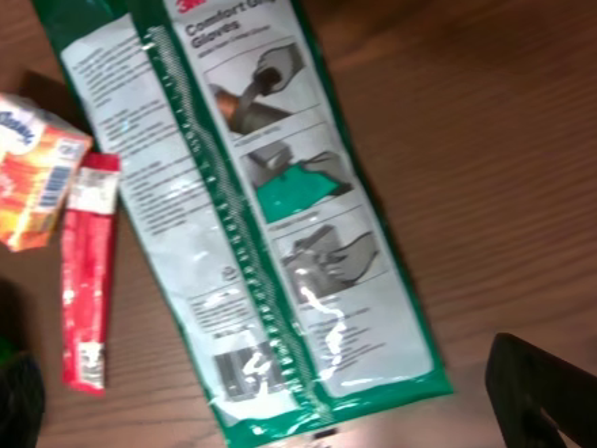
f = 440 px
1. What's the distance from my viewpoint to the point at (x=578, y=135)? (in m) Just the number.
0.239
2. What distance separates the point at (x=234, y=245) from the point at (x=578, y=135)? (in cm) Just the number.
18.8
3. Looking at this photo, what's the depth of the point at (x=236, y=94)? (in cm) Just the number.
22.5
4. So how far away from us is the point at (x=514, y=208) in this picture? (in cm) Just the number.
24.7
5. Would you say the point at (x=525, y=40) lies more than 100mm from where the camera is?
yes
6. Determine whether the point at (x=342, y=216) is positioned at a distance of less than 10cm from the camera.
no
